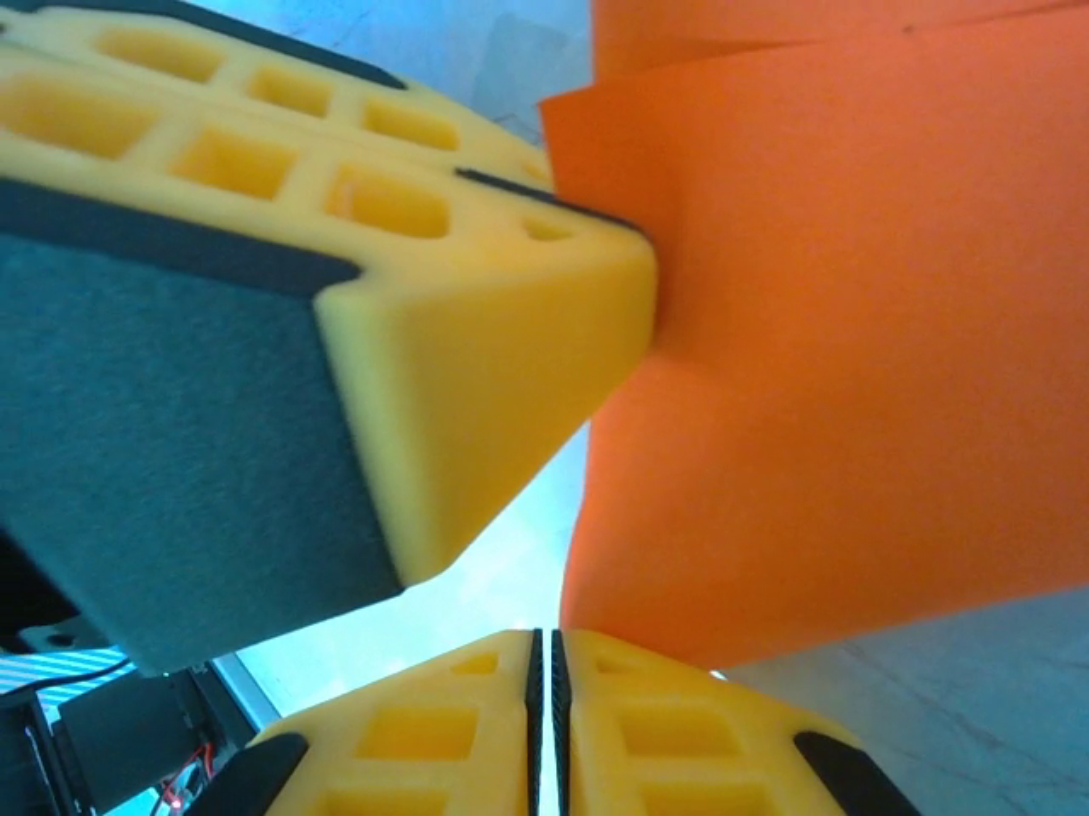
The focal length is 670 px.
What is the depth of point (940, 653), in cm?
6.6
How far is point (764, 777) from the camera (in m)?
0.055
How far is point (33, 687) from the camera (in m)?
0.344
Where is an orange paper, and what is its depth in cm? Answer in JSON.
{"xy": [841, 451], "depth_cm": 6.5}
